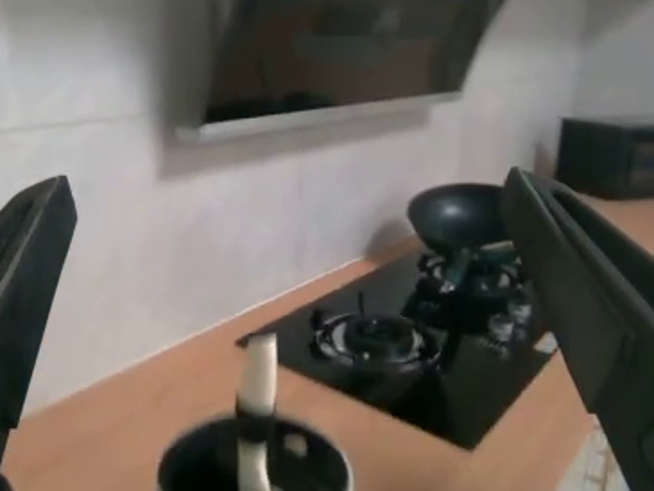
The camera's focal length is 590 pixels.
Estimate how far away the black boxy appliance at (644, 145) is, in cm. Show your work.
Real size ≈ 24.4 cm
Opposite edges: (644, 117), (644, 196)
Size in the image = 196 − 117 = 79 px
Distance from the camera = focal length × real size ÷ size in the image = 590 × 24.4 ÷ 79 = 182.2 cm
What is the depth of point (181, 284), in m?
1.028
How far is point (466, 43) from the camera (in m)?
1.256
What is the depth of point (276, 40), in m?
0.856
